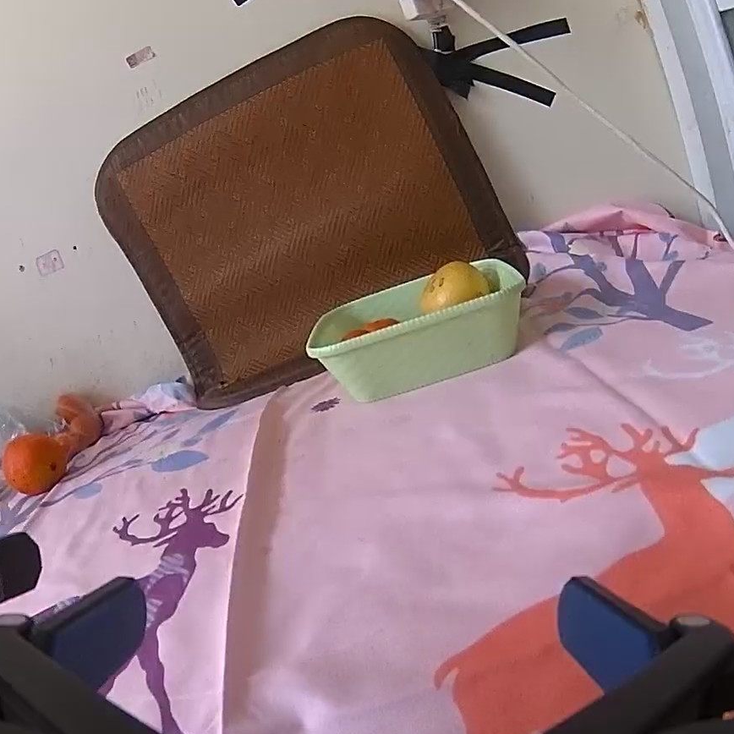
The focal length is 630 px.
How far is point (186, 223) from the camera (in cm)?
64.4
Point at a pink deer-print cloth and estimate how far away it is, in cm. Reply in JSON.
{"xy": [699, 429], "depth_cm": 28.6}
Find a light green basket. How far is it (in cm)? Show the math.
Location: (473, 334)
Edges: (323, 363), (519, 301)
Apparent size = sqrt((519 - 323)**2 + (363 - 301)**2) = 206 px
Real size ~ 15.0 cm
Distance = focal length * real size / apparent size = 630 * 15.0 / 206 = 45.9 cm
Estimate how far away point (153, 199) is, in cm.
63.2
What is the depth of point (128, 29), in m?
0.562
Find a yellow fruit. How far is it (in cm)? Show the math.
Location: (464, 281)
Edges: (421, 293), (482, 274)
Apparent size = sqrt((482 - 421)**2 + (293 - 274)**2) = 64 px
Real size ~ 5.6 cm
Distance = focal length * real size / apparent size = 630 * 5.6 / 64 = 55.1 cm
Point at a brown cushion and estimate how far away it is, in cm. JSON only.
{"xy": [323, 178], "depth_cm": 62.0}
